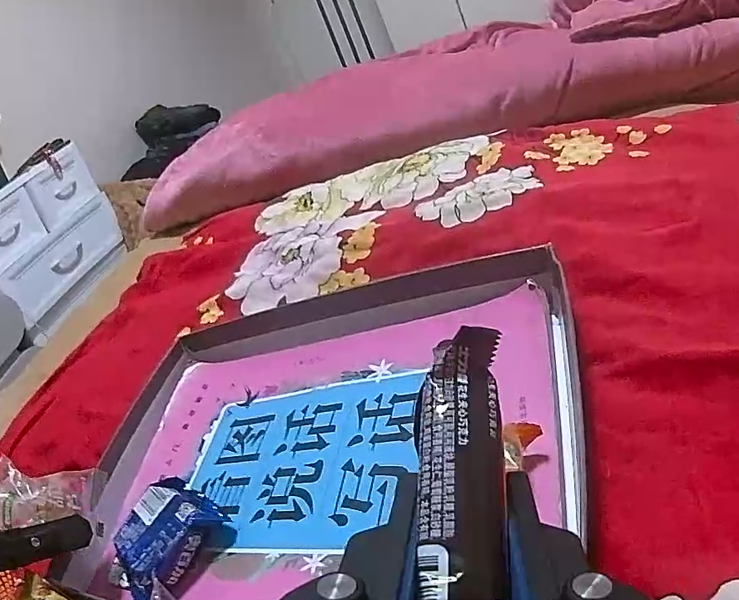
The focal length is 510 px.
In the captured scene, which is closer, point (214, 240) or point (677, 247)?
point (677, 247)

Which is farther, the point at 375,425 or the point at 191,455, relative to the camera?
the point at 191,455

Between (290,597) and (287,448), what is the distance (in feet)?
0.713

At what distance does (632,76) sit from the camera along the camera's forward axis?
53.6 centimetres

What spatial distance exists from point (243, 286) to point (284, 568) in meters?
0.318

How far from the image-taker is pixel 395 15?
2.396m

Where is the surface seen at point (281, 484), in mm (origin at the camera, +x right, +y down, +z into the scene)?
(-50, 97, 261)

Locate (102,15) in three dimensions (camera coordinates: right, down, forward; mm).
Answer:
(-1370, -1404, 1981)

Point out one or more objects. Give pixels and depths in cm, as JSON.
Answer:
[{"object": "pink quilt", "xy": [638, 49], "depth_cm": 53.1}, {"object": "dark brown chocolate bar", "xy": [459, 448], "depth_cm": 10.0}, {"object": "blue snack packet", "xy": [168, 535], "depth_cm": 23.3}]

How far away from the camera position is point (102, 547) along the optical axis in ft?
0.899

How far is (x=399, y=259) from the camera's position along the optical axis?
1.340 feet

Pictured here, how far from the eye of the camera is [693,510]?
151 millimetres

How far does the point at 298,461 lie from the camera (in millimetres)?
271

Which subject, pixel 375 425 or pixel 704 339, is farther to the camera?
pixel 375 425

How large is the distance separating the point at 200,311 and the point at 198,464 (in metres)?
0.211

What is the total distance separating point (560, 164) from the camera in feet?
1.407

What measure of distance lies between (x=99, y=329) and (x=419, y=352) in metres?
0.485

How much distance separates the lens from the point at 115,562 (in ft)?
0.860
